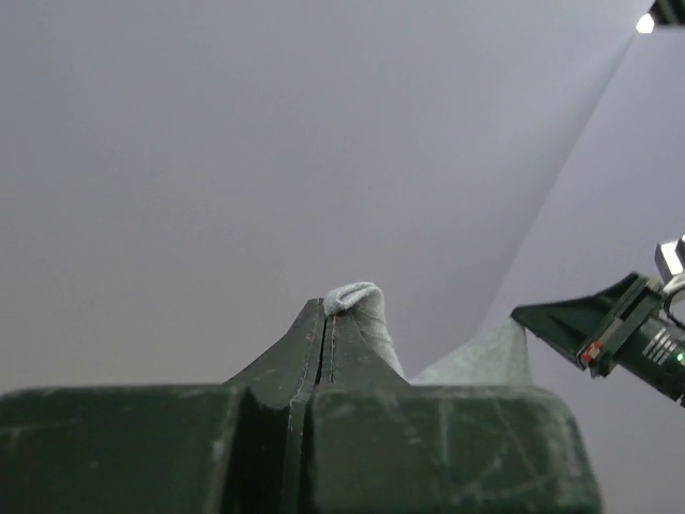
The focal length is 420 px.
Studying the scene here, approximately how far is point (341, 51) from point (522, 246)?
1.956ft

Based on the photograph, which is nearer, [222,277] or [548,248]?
[222,277]

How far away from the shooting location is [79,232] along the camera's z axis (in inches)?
15.95

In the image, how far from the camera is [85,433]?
3.2cm

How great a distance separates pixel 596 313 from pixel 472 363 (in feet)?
0.411

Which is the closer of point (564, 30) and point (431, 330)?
point (564, 30)

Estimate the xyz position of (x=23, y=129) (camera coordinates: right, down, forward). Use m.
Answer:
(-0.266, -0.110, 0.341)

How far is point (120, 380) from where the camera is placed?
0.514 metres

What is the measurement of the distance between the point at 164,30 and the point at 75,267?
0.244 m

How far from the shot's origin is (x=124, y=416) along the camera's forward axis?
0.033 meters

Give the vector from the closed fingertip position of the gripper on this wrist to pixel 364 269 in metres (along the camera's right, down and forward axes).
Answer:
(0.035, -0.007, 0.497)

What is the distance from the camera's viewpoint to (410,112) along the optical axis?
54.7 cm

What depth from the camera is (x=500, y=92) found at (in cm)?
61.8

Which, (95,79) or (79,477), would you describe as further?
(95,79)

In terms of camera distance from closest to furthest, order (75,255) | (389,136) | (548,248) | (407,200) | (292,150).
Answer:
1. (75,255)
2. (292,150)
3. (389,136)
4. (407,200)
5. (548,248)

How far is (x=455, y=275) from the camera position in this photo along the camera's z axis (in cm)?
79.1

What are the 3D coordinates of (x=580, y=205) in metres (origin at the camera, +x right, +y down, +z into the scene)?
(0.450, -0.111, 0.795)

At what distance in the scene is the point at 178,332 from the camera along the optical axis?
1.716ft

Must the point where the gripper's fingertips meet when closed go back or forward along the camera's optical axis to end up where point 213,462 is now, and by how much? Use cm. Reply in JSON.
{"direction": "back", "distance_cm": 11.7}

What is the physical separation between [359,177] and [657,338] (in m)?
0.365

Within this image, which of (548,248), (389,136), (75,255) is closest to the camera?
(75,255)

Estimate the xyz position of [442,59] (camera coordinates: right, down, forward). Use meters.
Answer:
(0.124, -0.260, 0.532)

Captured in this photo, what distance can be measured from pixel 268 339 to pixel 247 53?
0.378m

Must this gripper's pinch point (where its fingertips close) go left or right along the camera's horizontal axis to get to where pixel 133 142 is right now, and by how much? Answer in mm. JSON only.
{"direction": "left", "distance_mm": 193}

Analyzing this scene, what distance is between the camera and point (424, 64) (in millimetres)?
521

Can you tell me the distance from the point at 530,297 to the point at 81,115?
814mm

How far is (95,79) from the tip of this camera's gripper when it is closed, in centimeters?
33.4
